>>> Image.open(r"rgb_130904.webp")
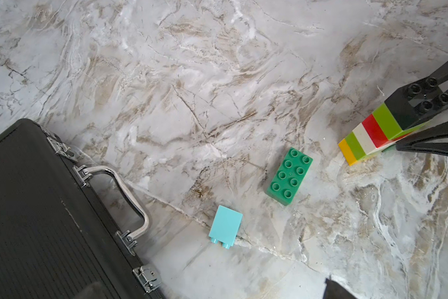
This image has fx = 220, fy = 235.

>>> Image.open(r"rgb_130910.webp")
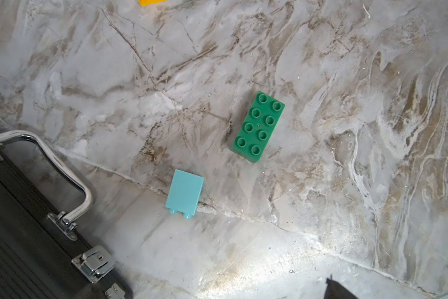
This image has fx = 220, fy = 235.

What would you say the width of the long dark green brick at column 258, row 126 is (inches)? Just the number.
1.3
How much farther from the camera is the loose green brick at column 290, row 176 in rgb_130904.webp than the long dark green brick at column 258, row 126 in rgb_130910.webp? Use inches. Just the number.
1.9
